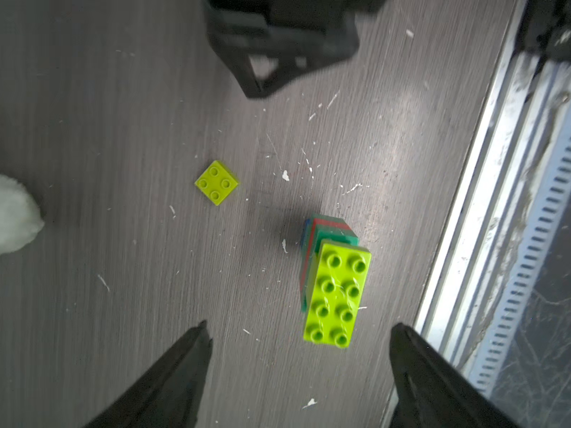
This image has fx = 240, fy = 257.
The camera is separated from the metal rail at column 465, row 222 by 0.266 m.
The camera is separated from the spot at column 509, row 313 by 0.286 m.
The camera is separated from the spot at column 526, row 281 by 0.277 m.
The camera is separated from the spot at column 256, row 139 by 0.252 m.
